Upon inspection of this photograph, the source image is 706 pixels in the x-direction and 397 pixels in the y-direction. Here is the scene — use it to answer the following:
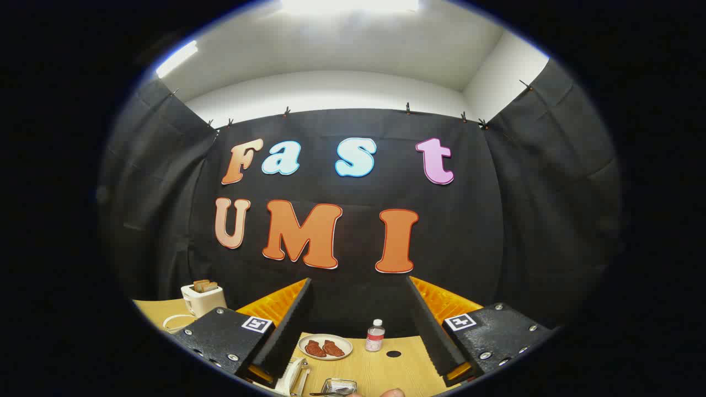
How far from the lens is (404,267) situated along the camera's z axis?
650 mm

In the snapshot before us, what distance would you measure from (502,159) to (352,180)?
0.820 meters

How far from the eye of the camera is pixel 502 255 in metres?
0.625

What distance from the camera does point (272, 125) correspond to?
3.167 feet

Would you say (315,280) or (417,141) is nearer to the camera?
(315,280)

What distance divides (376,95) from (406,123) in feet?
1.489

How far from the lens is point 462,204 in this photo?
2.346ft

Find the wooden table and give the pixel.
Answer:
(381,366)

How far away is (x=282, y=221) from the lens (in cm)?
74.0

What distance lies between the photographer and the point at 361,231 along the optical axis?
2.310 ft

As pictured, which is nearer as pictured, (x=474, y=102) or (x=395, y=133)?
(x=395, y=133)

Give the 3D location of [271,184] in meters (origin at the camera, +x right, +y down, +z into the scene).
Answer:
(-0.433, -0.120, 0.813)

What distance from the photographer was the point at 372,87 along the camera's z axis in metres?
1.114

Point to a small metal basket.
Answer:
(339, 385)

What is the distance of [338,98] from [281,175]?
783 millimetres

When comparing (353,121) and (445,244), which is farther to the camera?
(353,121)

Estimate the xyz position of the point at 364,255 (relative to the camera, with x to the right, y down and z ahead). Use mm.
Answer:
(23, 221, 675)

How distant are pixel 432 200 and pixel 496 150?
22.32 inches

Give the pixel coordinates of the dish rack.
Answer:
[294,375]

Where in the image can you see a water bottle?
(375, 335)

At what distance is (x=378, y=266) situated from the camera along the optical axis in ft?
2.154
